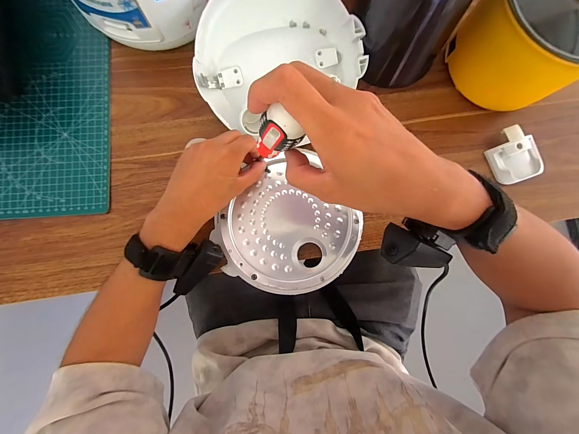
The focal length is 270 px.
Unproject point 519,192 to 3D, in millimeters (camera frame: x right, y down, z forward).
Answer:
(340, -36, 392)

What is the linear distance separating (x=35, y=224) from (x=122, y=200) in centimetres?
11.6

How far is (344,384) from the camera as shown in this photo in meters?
0.31

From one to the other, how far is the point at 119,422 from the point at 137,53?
466mm

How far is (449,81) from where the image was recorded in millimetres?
403

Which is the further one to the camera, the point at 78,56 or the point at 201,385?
the point at 201,385

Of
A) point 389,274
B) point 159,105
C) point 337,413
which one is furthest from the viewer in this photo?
point 389,274

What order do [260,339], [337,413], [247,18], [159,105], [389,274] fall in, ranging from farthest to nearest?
[389,274] > [260,339] > [159,105] > [247,18] > [337,413]

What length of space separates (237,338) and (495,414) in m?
0.35

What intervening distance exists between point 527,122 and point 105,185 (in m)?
0.63

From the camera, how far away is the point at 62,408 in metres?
0.25

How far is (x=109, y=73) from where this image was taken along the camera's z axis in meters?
0.39

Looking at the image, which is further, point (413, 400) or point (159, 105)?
point (159, 105)

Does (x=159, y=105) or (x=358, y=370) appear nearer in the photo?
(x=358, y=370)

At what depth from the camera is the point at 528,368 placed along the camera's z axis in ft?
0.77

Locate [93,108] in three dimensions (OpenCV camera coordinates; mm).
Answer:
(-278, -155, 377)

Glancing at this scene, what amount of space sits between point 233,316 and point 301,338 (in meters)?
0.14

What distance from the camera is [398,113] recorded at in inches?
15.62

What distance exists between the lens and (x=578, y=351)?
0.22m

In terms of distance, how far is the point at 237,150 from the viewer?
0.28 metres

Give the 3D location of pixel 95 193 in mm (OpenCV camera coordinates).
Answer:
(-267, -33, 365)

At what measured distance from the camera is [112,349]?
0.27 meters

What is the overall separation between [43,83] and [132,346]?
1.270ft
